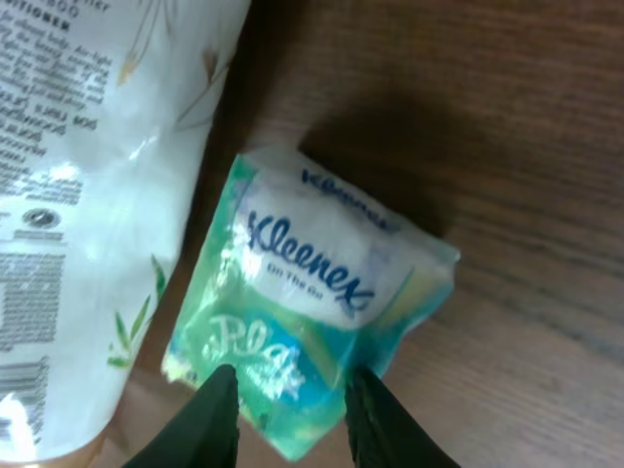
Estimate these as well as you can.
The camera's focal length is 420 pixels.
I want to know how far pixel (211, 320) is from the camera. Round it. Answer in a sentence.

The camera's distance to pixel (211, 320) comes out to 4 inches.

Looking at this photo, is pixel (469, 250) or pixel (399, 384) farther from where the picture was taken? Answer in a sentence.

Of the two, pixel (469, 250) and pixel (399, 384), the farther is pixel (399, 384).

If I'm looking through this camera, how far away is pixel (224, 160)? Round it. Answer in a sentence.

Pixel (224, 160) sits 5 inches from the camera.

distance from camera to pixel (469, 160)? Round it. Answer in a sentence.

The estimated depth of pixel (469, 160) from the camera is 4 inches.

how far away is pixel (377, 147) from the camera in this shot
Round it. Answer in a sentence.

The depth of pixel (377, 147) is 4 inches.

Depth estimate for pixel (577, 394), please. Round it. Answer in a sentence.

From the lens, pixel (577, 394) is about 4 inches away.

